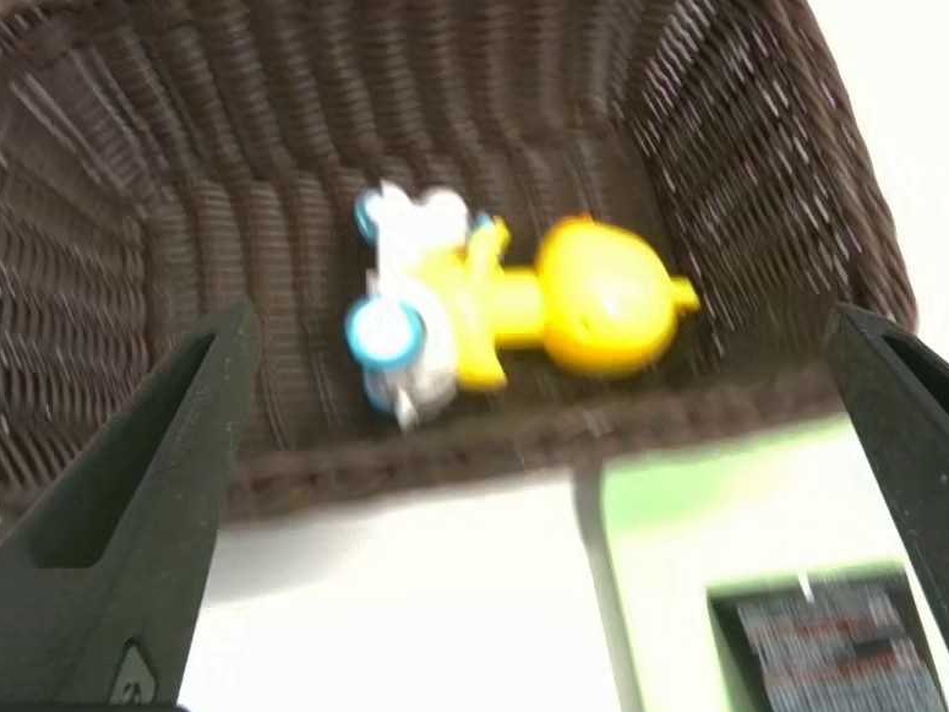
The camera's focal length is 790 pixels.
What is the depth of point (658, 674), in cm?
28.9
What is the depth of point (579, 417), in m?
0.226
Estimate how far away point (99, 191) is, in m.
0.320
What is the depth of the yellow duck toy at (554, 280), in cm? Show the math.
Real span ≈ 5.1 cm
Edge pixels: (549, 232), (566, 369)
Apparent span = √((566 − 549)² + (369 − 232)²) = 138 px
Distance = focal length × real span / apparent span = 790 × 5.1 / 138 = 29.2 cm
